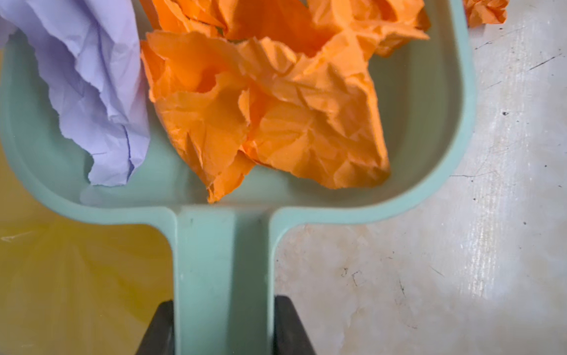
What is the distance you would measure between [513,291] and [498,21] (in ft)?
0.860

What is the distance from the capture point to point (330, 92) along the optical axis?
9.3 centimetres

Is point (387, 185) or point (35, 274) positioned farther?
point (35, 274)

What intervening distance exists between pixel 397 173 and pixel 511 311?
0.370m

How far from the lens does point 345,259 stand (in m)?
0.413

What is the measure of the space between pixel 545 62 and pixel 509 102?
54 mm

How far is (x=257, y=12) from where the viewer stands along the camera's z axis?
0.102 m

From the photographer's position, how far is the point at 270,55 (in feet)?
0.274

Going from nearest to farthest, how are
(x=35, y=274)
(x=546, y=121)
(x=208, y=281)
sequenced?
(x=208, y=281) → (x=35, y=274) → (x=546, y=121)

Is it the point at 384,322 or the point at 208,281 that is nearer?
the point at 208,281

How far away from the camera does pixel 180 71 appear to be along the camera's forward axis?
0.098 metres

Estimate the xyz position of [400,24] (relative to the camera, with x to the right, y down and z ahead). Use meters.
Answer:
(0.034, -0.043, 0.104)

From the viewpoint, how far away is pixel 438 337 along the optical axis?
407 millimetres

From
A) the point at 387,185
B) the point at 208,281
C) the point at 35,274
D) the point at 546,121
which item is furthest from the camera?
the point at 546,121

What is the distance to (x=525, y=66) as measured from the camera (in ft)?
1.338

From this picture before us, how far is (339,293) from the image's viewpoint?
1.355 ft

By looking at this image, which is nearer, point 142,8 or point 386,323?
point 142,8

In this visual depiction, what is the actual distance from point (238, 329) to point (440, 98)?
0.081 metres

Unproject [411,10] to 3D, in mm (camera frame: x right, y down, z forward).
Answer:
(38, -48, 105)

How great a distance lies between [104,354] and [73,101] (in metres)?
0.130

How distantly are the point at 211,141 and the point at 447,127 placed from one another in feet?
0.218

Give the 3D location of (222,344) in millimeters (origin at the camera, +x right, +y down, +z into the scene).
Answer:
(-15, 36, 82)

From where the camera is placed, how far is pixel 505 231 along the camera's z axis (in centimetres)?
40.6
